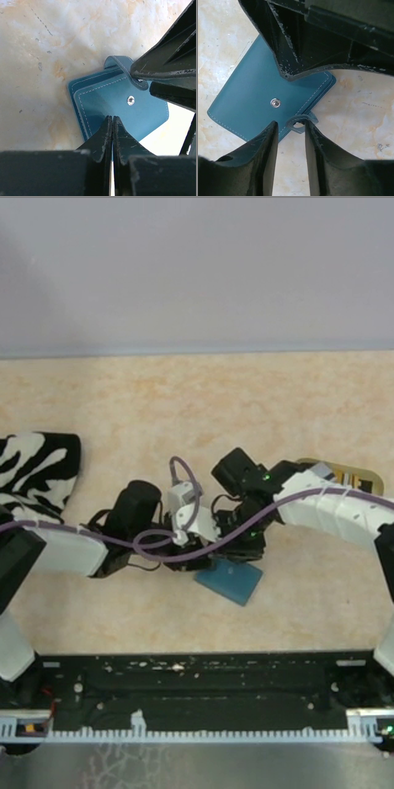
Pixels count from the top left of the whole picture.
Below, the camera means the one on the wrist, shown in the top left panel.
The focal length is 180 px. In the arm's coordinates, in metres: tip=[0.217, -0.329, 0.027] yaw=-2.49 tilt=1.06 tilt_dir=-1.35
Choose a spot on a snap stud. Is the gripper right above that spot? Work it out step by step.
Snap stud: at (130, 101)
Where the gripper would land: (100, 119)
Offset right in the picture ≈ 0.023 m
Offset up in the picture ≈ 0.017 m
Picture right, in the arm's axes = (cos(yaw), sin(yaw)) = (cos(-2.49), sin(-2.49)) = (-0.795, -0.606)
Picture up, in the arm's axes = (-sin(yaw), cos(yaw)) = (0.606, -0.795)
Move = offset right * picture right + offset up * picture up = 0.023 * (-0.795, -0.606) + 0.017 * (0.606, -0.795) = (-0.008, -0.027) m
Goal = tip + move = (0.217, -0.329) + (-0.008, -0.027) = (0.209, -0.356) m
Length of the move = sqrt((-0.008)^2 + (-0.027)^2) = 0.028 m
Lined up (within 0.02 m)? 0.028 >= 0.02, so no
